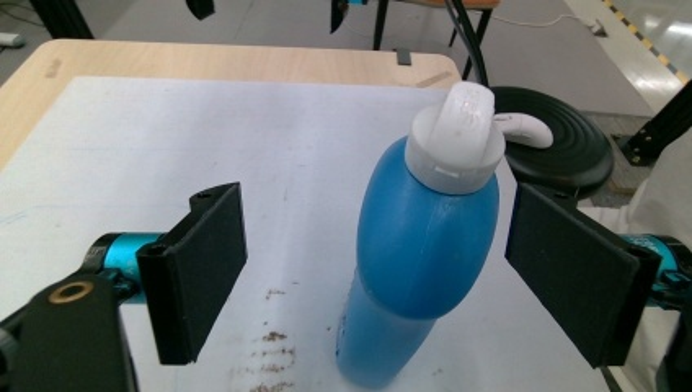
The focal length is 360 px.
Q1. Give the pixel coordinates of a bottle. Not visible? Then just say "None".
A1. [425, 245]

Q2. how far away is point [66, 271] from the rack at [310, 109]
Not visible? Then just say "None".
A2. None

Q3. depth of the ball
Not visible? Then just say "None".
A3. None

